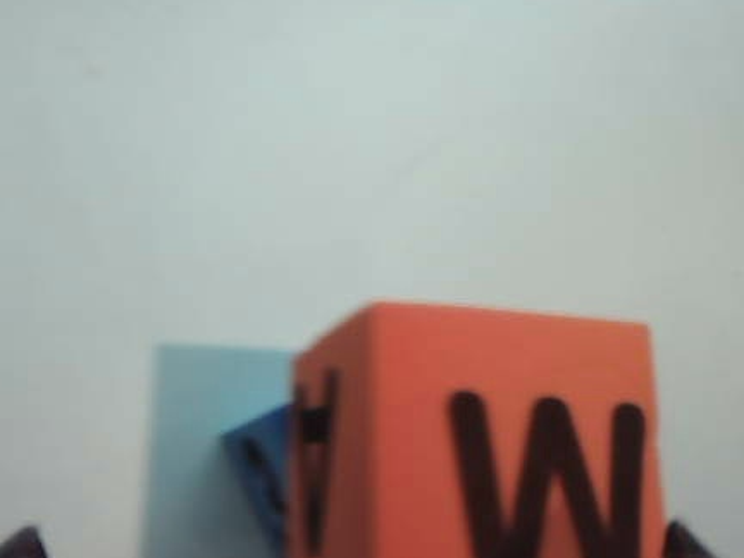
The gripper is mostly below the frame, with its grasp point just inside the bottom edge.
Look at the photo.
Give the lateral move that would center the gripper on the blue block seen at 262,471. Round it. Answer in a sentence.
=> The side-to-side move that centers the gripper on the blue block seen at 262,471 is 3 cm left.
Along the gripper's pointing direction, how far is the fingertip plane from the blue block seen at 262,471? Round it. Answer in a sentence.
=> The fingertips would draw even with the blue block seen at 262,471 after a forward move of 6 cm.
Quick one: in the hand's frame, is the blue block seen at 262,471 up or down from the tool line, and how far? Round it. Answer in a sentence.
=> For the arm to point straight at the blue block seen at 262,471, its up/down shift in the gripper's own frame is 5 cm down.
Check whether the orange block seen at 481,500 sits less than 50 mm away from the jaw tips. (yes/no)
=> Yes.
